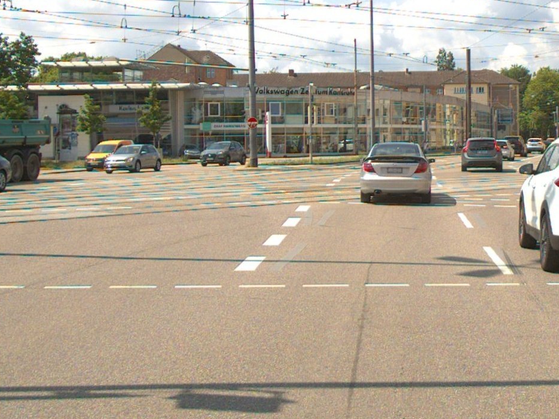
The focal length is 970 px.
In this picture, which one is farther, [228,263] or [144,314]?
[228,263]

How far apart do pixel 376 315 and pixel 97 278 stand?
390 cm

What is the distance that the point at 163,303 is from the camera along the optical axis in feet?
31.2

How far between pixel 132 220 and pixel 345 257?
657 centimetres

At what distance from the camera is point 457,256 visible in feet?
43.6

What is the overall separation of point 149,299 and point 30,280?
2068 mm

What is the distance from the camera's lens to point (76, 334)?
804 cm

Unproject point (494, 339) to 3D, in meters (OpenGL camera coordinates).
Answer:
(1.70, -0.98, -7.59)

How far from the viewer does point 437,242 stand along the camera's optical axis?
589 inches

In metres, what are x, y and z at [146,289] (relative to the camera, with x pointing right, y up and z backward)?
(-1.40, -0.80, -10.48)

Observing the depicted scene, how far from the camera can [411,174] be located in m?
21.9

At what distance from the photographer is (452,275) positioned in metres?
11.3

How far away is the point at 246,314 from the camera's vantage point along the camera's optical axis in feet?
29.3

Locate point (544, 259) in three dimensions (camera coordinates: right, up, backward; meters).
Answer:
(3.55, -0.65, -12.75)

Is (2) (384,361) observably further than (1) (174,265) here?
No

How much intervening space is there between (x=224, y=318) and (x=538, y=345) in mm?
2817

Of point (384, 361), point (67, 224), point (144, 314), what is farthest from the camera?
point (67, 224)

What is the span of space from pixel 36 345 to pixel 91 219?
1145 cm

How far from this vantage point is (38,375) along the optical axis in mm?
6572

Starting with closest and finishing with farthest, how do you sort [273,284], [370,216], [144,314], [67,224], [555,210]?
1. [144,314]
2. [273,284]
3. [555,210]
4. [67,224]
5. [370,216]

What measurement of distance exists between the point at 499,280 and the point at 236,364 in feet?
16.8

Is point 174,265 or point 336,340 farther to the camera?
point 174,265

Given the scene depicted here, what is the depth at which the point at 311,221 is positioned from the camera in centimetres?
1854
